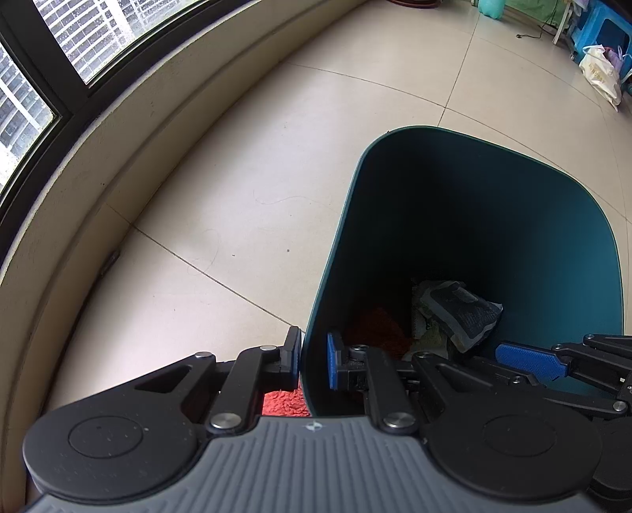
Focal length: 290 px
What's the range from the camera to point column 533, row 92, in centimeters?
~58.1cm
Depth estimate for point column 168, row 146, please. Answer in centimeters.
~49.2cm
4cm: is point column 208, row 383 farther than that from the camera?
yes
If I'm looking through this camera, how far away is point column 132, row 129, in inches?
~15.8in
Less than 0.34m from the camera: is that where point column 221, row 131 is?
no
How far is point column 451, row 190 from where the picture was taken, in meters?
~0.214m
